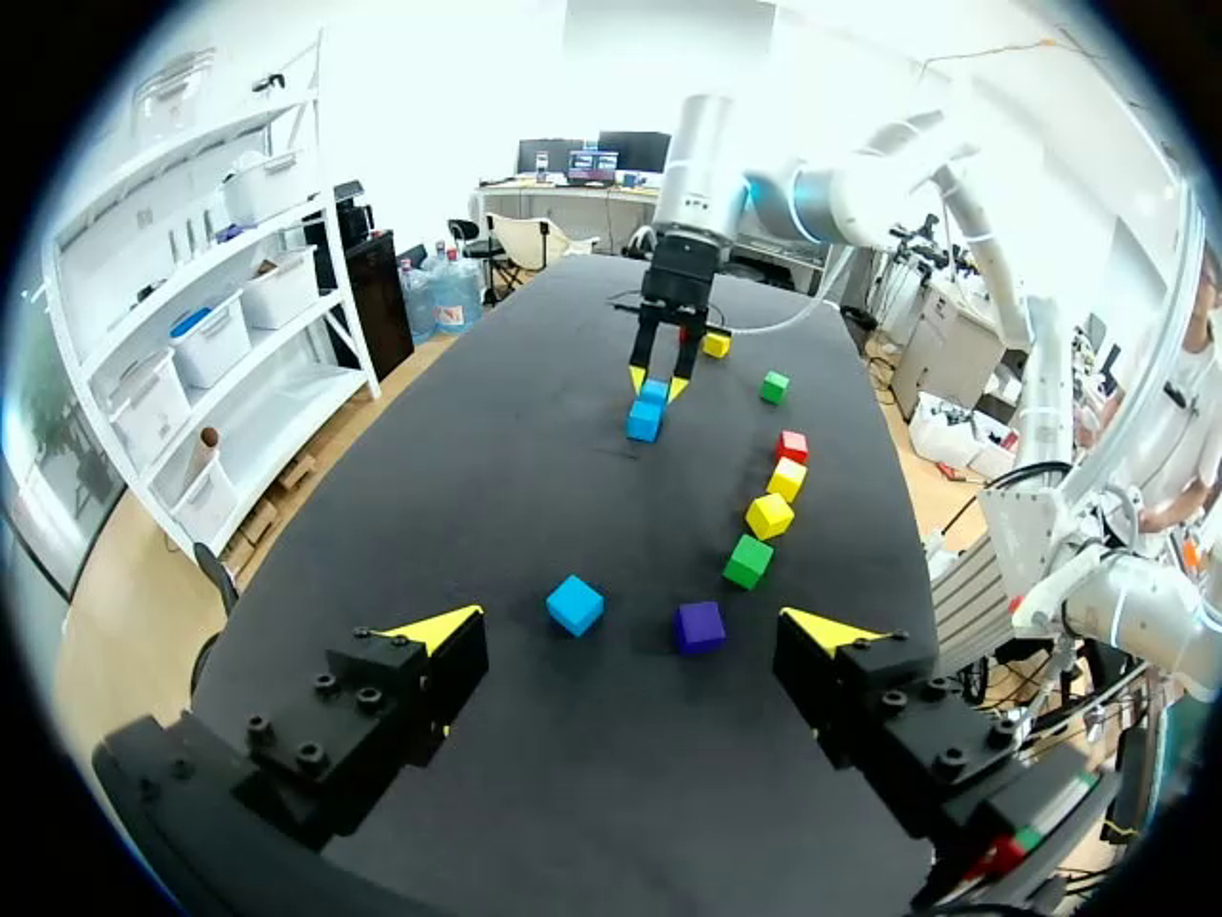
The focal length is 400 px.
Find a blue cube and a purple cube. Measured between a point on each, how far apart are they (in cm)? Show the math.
Blue cube: at (575, 606), depth ≈ 27.9 cm
Purple cube: at (697, 621), depth ≈ 27.6 cm
Gap across the image ≈ 9.0 cm
Depth gap = 27.9 - 27.6 = 0.3 cm
Total distance = sqrt(gap across the image^2 + depth gap^2) = sqrt(9.0^2 + 0.3^2) = 9.0 cm
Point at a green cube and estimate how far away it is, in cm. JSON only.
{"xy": [749, 562], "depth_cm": 31.5}
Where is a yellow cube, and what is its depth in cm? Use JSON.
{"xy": [770, 514], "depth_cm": 35.1}
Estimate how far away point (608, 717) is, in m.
0.247
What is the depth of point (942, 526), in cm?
138.0
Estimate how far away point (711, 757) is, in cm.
22.8
